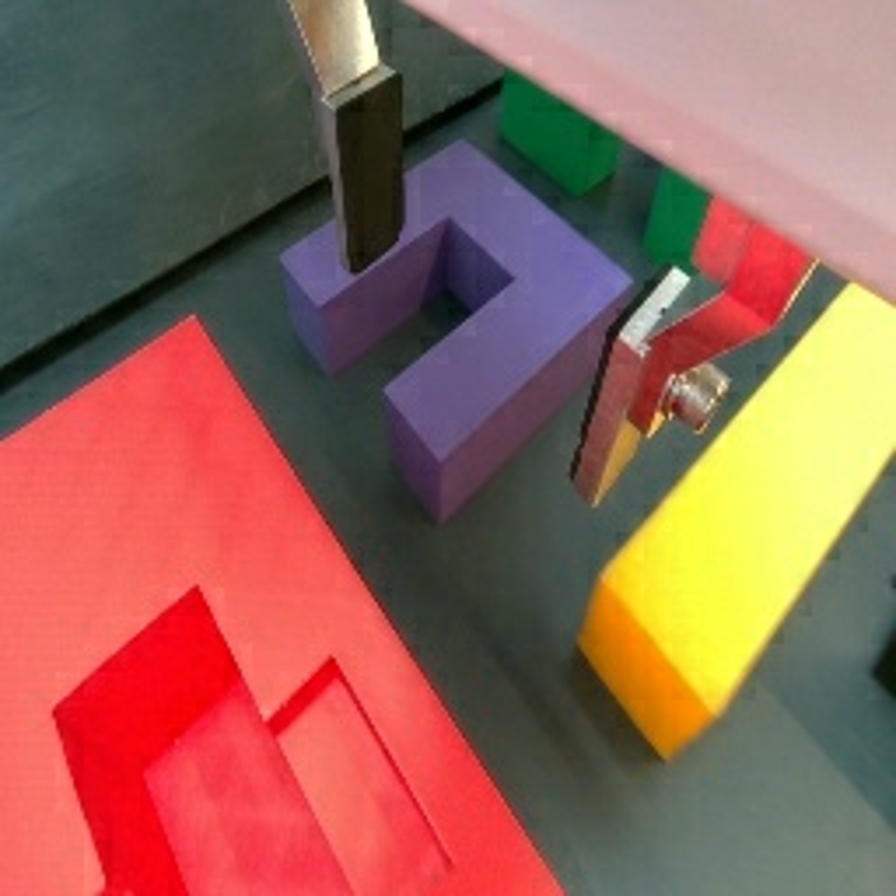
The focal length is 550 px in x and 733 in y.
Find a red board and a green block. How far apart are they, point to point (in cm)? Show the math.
Red board: at (159, 481), depth ≈ 14.0 cm
Green block: at (575, 152), depth ≈ 27.2 cm
Gap across the image ≈ 18.3 cm
Depth gap = 27.2 - 14.0 = 13.2 cm
Total distance = √(gap across the image² + depth gap²) = √(18.3² + 13.2²) = 22.6 cm
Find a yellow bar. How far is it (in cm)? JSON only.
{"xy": [684, 614], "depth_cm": 14.2}
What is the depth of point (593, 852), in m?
0.151
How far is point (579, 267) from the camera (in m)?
0.214
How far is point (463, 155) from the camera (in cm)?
24.8
